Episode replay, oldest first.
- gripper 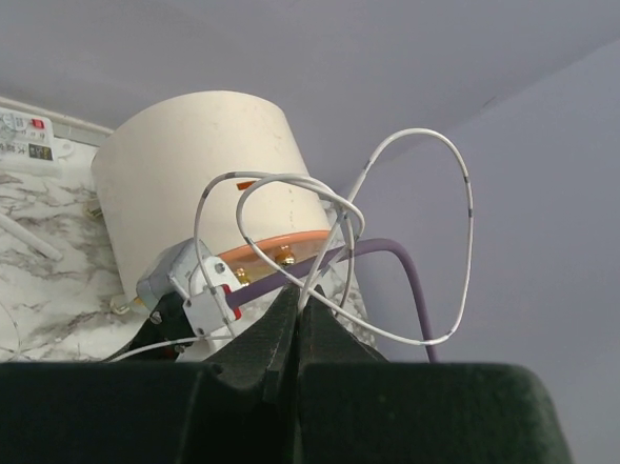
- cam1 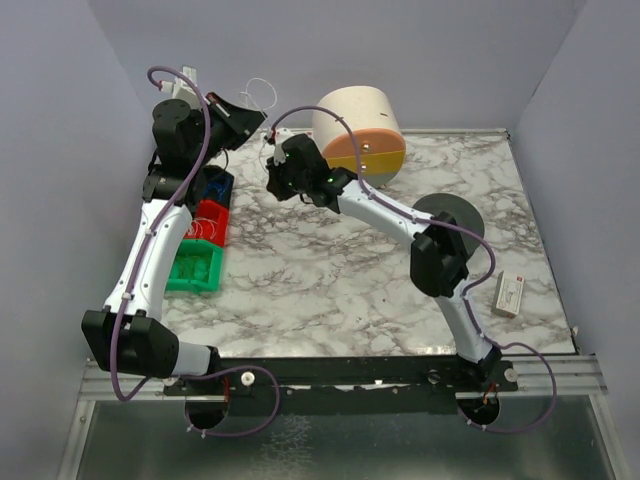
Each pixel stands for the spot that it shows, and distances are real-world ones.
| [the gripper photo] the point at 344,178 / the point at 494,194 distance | 14 inches |
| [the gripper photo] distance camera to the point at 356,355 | 3 inches |
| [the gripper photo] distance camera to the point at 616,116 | 28 inches |
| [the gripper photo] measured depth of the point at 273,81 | 23 inches |
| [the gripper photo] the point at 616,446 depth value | 27 inches |
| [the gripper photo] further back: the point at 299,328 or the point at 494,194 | the point at 494,194 |
